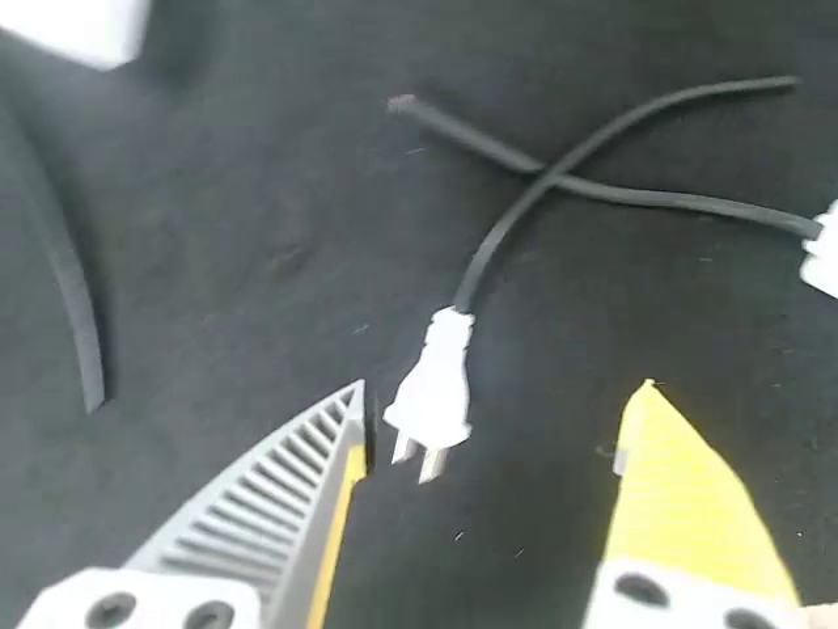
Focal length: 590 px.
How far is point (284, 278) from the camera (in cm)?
18.2
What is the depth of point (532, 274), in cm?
18.6
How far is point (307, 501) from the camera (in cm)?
9.4
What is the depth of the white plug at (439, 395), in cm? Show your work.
Actual size ≈ 2.2 cm
Opposite edges: (404, 377), (466, 409)
Size in pixels = √((466 - 404)² + (409 - 377)²) = 70 px
Distance from the camera = focal length × actual size / size in pixels = 590 × 2.2 / 70 = 18.5 cm
